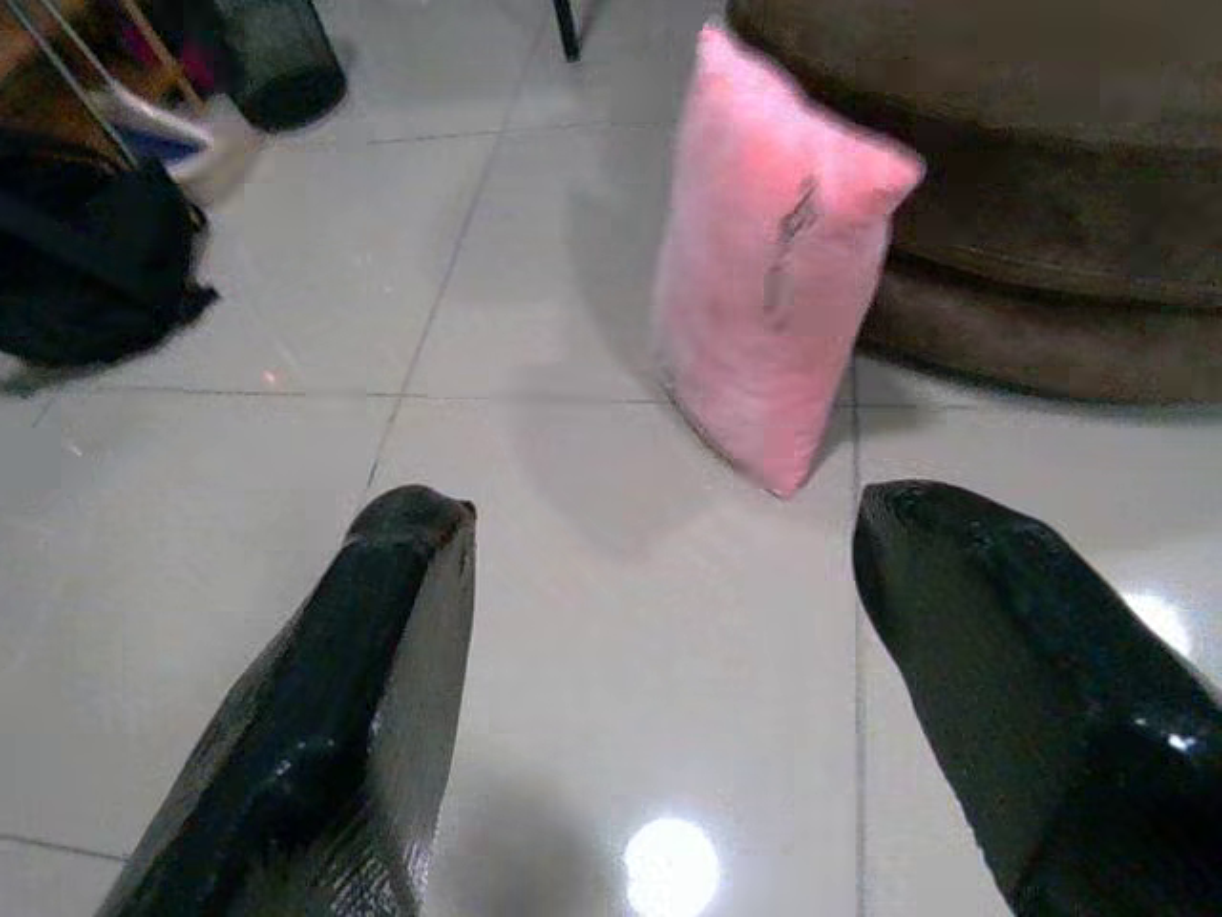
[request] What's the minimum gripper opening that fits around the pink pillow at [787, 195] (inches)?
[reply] 7.8 inches
